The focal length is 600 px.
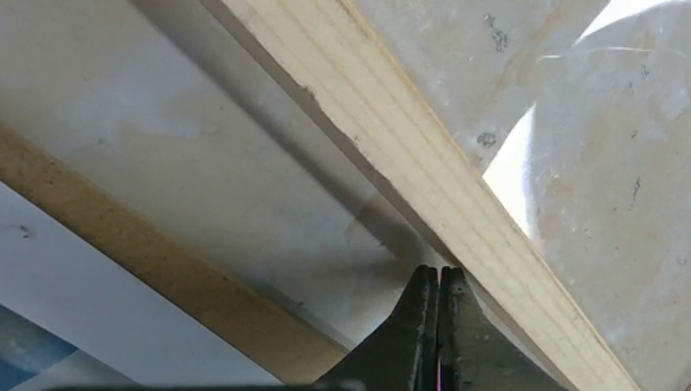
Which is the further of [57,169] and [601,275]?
[601,275]

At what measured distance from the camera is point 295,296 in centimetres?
13.6

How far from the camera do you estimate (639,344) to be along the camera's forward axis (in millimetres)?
217

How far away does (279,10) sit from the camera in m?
0.103

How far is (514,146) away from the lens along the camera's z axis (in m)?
0.151

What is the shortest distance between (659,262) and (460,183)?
117 mm

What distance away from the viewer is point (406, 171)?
0.123m

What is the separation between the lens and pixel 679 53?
0.549 feet

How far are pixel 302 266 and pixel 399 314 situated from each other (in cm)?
3.0

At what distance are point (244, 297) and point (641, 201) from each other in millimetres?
132

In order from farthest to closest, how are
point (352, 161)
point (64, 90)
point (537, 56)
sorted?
point (537, 56) > point (352, 161) > point (64, 90)

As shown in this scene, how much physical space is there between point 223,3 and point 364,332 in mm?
84

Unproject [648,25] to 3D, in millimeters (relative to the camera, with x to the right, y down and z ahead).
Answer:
(85, -48, 158)

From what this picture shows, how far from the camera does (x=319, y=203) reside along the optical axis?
0.130 meters

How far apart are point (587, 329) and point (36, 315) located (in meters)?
0.146

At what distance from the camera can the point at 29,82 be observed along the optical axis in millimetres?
99

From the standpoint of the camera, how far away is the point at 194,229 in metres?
0.120

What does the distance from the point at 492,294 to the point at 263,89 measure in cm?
7.4

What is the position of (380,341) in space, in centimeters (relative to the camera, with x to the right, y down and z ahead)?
(0.6, 2.4, 9.7)

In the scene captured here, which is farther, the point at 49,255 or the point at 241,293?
the point at 241,293

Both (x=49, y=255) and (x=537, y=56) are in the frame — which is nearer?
(x=49, y=255)

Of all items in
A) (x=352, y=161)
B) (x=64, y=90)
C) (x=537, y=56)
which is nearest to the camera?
(x=64, y=90)

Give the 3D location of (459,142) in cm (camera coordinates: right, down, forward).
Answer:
(2.8, -1.3, 14.3)
